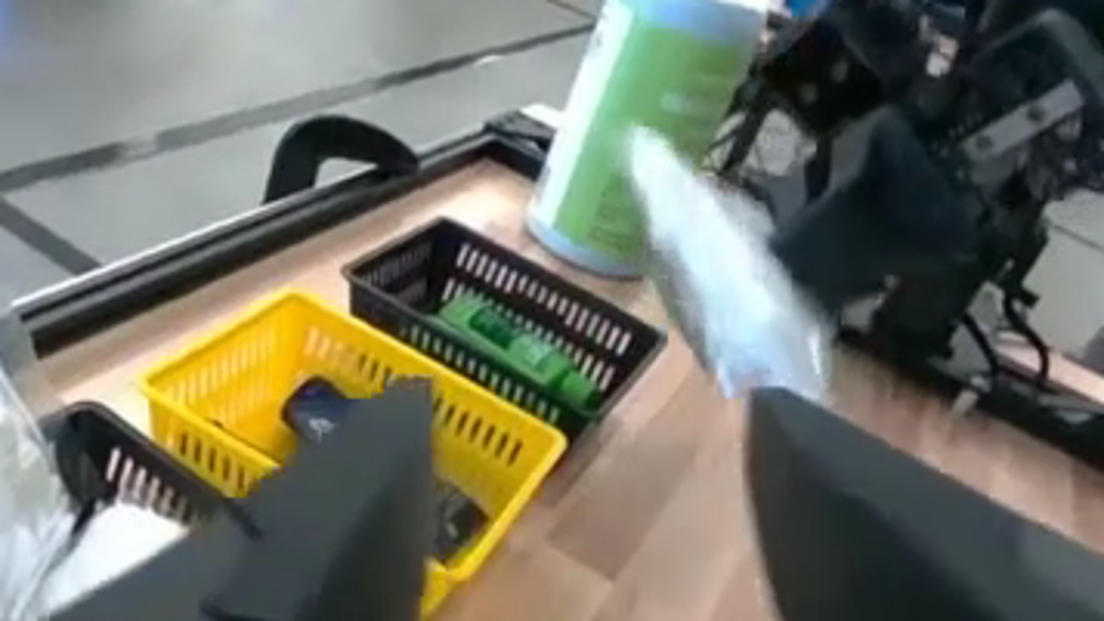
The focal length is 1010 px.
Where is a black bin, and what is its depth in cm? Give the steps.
Location: (443, 264)
Endpoints: (381, 250), (624, 391)
Size in pixels = √((624 − 381)² + (391 − 250)²) = 281 px
Physical size ≈ 16.0 cm
Depth = focal length × physical size ÷ size in pixels = 1010 × 16.0 ÷ 281 = 57.5 cm
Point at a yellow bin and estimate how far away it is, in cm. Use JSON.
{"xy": [224, 384], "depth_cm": 44.6}
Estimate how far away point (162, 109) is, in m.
2.79
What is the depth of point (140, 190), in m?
2.38
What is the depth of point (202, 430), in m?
0.39
